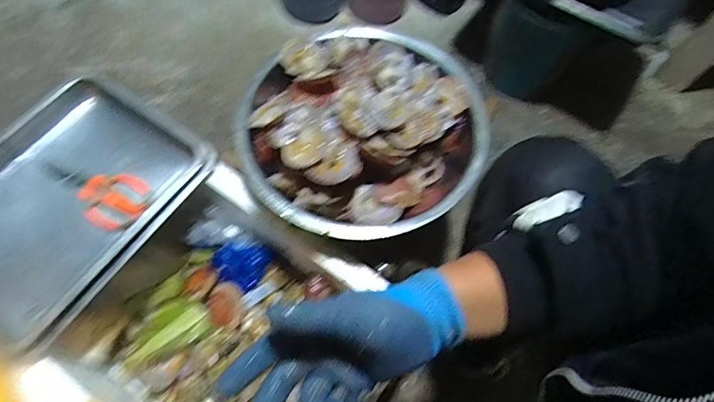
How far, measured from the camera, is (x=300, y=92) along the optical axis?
695 mm

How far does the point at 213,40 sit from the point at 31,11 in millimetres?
508

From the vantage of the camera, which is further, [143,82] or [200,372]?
[143,82]

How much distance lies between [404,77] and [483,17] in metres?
0.633

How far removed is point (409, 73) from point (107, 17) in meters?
0.958

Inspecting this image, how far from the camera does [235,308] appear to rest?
0.734 m

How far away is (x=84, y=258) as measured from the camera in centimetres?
65.0

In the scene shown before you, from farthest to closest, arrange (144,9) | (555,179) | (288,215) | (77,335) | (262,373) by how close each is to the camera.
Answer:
(144,9), (77,335), (288,215), (555,179), (262,373)

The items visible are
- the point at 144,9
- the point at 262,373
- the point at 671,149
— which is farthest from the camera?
the point at 144,9

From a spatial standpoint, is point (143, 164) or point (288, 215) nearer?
point (288, 215)

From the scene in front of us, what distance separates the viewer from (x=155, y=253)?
0.793 meters

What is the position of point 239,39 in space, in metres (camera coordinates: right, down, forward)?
(-0.338, -0.466, 1.274)

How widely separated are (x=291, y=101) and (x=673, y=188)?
513 millimetres

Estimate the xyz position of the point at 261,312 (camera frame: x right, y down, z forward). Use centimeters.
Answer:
(-15.8, 18.3, 72.7)

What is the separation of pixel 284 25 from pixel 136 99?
66.0 centimetres

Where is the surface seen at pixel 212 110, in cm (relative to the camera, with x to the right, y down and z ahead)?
(-35.1, -21.9, 107.1)

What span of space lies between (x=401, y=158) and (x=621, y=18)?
57.4cm

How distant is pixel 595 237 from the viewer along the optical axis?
34.8 cm

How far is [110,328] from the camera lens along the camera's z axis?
730mm

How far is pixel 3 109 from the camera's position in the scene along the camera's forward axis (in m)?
1.078

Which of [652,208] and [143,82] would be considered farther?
[143,82]

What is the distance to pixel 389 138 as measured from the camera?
2.209 feet

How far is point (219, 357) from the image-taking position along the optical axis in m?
0.733
